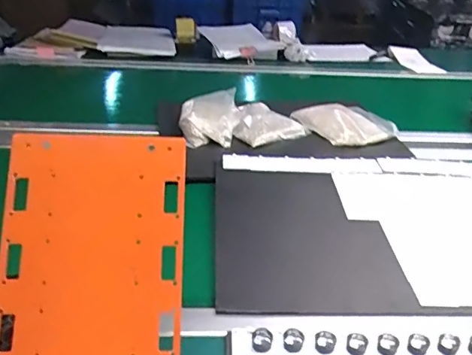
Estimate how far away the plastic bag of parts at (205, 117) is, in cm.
96.5
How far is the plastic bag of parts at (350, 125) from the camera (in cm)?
100.3
